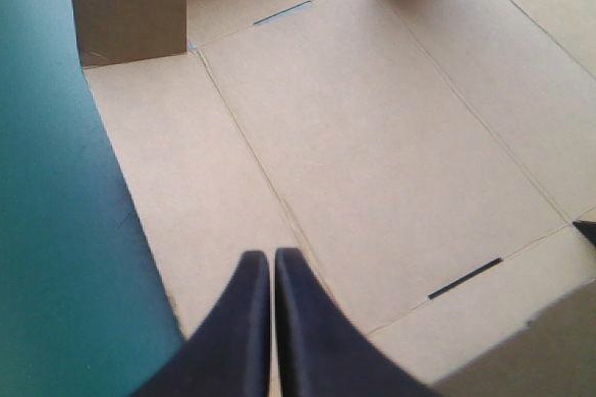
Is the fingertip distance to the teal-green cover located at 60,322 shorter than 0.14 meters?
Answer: No.
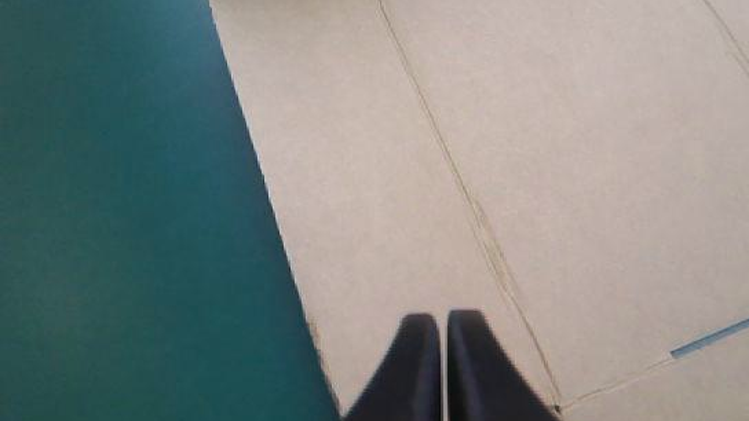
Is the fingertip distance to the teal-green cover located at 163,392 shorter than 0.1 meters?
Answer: No.
